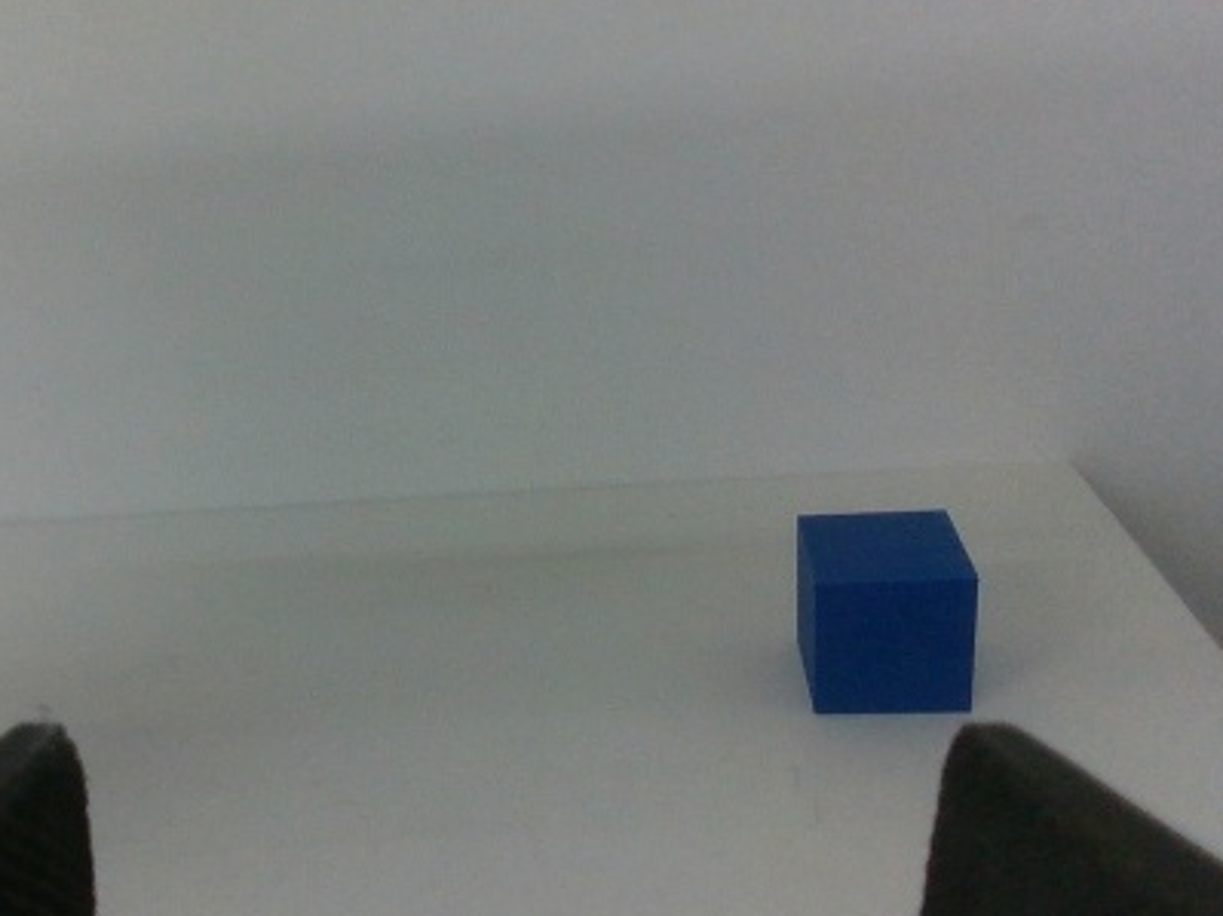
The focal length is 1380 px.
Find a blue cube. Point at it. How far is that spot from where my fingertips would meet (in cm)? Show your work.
Where the fingertips would meet: at (513, 825), depth ≈ 11.9 cm
Blue cube: at (884, 611), depth ≈ 44.6 cm
Ahead = object depth - fingertip depth = 44.6 - 11.9 = 32.7 cm
Right of the fingertips ≈ 13.7 cm
Down from the fingertips ≈ 1.8 cm
Distance = √(ahead² + right² + down²) = √(32.7² + 13.7² + 1.8²) = 35.5 cm
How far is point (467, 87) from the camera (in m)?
0.59
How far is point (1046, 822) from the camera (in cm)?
9.8
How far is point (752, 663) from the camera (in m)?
0.50
